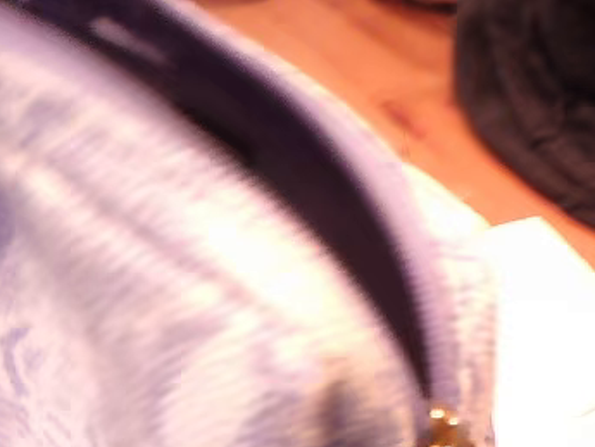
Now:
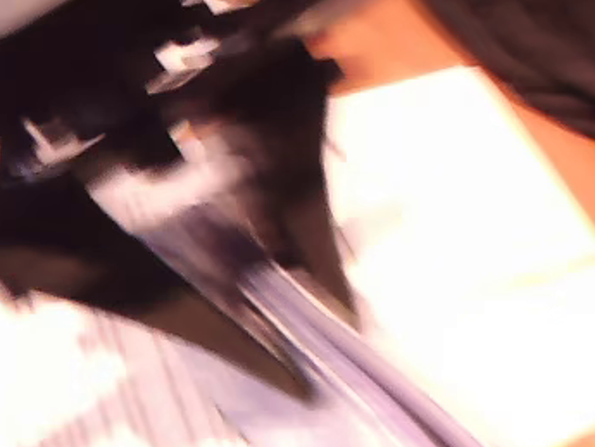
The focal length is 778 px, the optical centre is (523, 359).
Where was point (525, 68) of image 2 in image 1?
[576, 192]
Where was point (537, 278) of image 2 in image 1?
[587, 362]
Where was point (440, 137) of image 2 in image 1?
[497, 244]
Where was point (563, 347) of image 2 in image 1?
out of view
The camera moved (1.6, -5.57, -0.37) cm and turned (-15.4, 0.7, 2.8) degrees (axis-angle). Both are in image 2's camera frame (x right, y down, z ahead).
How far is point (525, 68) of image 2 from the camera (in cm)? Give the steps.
Same point in image 1: (576, 192)
Lens distortion: small
Without the rotation = (576, 192) rotated by (15.4, -0.7, -2.8) degrees = (557, -48)
Disparity in y = -48 - 68 = -116 px
Pixels from centre = -48 - 359 = -407 px
Depth = (focal length × move down - pixels from centre × move ahead) / disparity = (778 × (-5.57) - (-407) × (-0.37)) / (-116) = (-4333.46 - 150.59) / (-116) = -4484.05 / (-116) = 38.7 cm
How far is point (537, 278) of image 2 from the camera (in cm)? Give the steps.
Same point in image 1: (587, 362)
Lens distortion: small
Without the rotation = (587, 362) rotated by (15.4, -0.7, -2.8) degrees = (574, 145)
Disparity in y = 145 - 278 = -133 px
Pixels from centre = 145 - 359 = -214 px
Depth = (focal length × move down - pixels from centre × move ahead) / disparity = (778 × (-5.57) - (-214) × (-0.37)) / (-133) = (-4333.46 - 79.18) / (-133) = -4412.64 / (-133) = 33.2 cm
